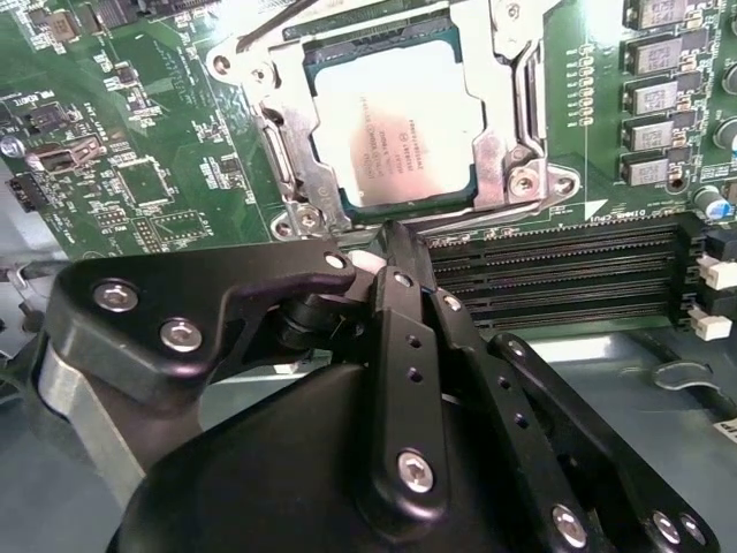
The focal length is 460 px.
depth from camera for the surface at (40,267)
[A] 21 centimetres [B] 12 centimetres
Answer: [A] 21 centimetres
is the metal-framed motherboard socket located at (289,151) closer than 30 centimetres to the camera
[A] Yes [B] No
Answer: [A] Yes
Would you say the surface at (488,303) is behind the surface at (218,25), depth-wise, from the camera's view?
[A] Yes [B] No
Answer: [A] Yes
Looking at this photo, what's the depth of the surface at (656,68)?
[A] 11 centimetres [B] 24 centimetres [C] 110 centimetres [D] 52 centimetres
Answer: [A] 11 centimetres
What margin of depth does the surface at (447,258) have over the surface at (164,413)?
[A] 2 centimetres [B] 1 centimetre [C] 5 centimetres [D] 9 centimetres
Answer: [D] 9 centimetres
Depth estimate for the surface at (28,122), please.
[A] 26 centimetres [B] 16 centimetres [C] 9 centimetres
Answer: [B] 16 centimetres
